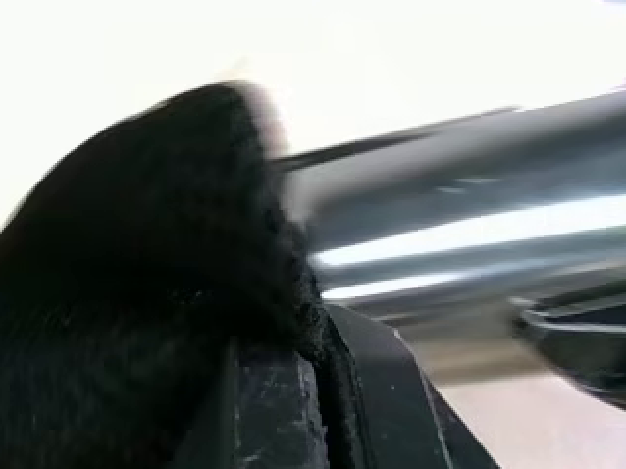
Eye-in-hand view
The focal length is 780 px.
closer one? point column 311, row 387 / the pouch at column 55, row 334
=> Point column 311, row 387
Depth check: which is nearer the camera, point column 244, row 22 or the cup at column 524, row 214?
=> The cup at column 524, row 214
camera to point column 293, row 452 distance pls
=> 6.5 cm
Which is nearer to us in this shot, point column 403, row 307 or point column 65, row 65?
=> Point column 403, row 307
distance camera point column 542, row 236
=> 14.2 cm
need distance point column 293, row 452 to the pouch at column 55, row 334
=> 4.6 cm
